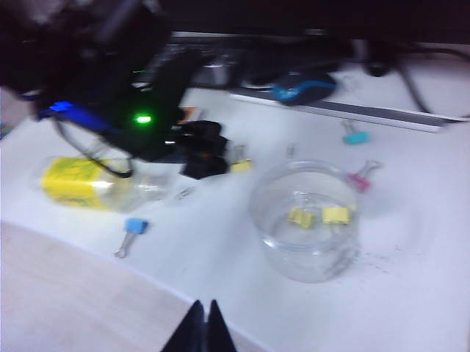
> The blue mouse located at (296, 88), left of the hand or right of it?
right
> How far does the blue mouse located at (296, 88) lie from the point of view of this shot in centimetres? Digits only.
45.6
